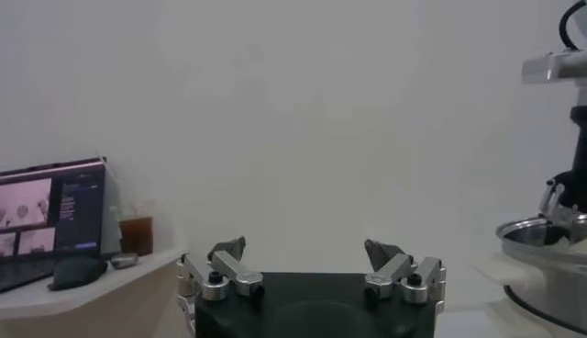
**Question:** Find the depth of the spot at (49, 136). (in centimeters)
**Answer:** 81.0

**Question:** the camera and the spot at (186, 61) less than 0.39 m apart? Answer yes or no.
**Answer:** No

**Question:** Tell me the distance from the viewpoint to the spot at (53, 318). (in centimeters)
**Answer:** 80.0

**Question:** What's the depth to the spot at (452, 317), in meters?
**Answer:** 0.625

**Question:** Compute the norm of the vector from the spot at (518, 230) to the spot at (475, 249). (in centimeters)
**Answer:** 25.3

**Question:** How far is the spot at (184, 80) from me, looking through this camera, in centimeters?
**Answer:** 75.9

